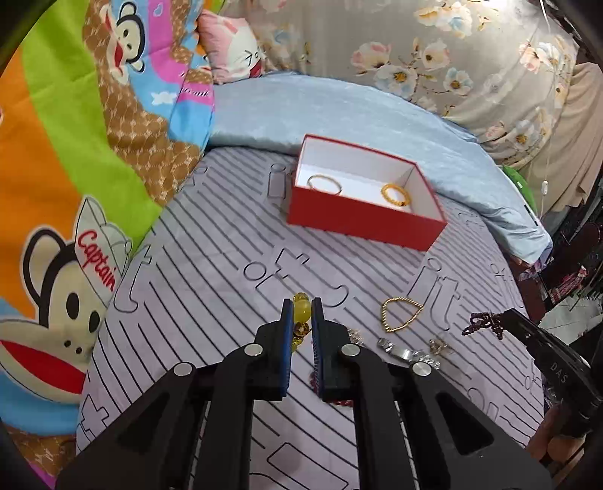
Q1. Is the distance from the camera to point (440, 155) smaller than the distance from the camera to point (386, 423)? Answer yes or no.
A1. No.

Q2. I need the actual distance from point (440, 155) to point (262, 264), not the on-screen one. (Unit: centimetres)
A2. Approx. 65.4 cm.

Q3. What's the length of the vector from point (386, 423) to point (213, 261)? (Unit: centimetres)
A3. Approx. 25.0 cm.

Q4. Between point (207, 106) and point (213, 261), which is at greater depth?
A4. Point (207, 106).

